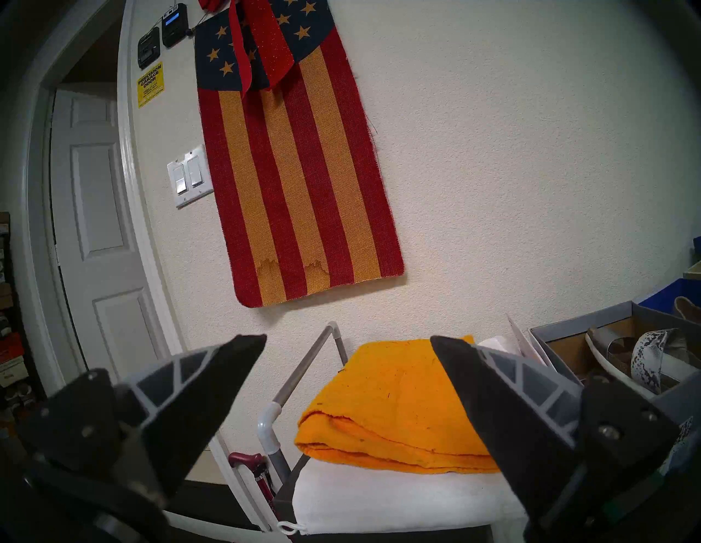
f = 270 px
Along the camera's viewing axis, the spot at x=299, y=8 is 47 centimetres out.
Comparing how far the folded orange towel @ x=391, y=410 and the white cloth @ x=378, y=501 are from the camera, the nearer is the white cloth.
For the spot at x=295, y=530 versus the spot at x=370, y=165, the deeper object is the spot at x=370, y=165.
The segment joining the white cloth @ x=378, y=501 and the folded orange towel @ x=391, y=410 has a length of 7 centimetres.
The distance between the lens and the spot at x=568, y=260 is 43 centimetres.
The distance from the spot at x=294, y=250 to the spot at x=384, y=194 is 20 centimetres.
